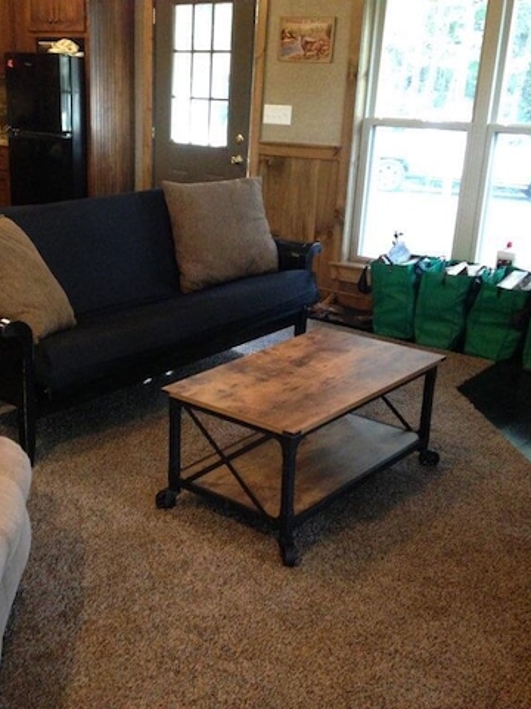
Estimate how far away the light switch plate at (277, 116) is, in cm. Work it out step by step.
Opposite edges: (262, 115), (292, 115)
True span: about 18.2 cm
Span in pixels = 292 - 262 = 30 px
Focal length: about 830 px
Distance = focal length * true span / span in pixels = 830 * 18.2 / 30 = 503.5 cm
